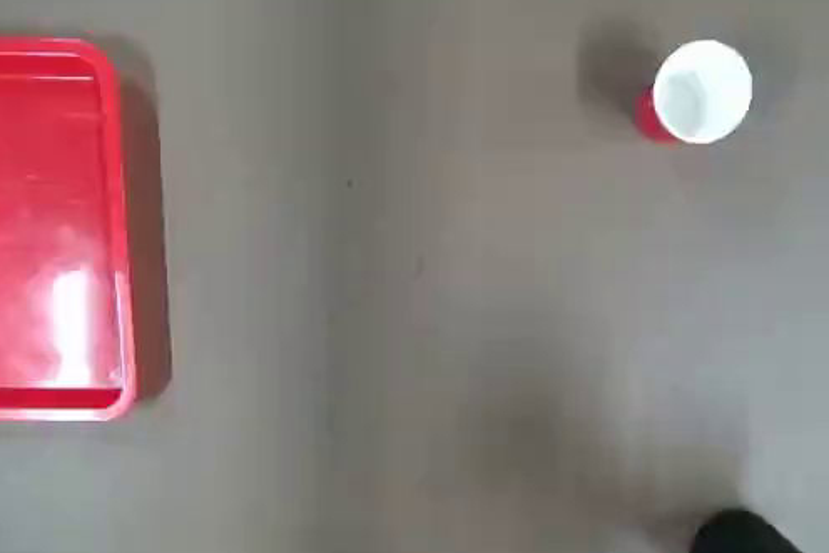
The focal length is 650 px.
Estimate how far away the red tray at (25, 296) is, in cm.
56.3
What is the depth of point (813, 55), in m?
0.573
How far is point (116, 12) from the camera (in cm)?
55.9
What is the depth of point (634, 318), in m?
0.610
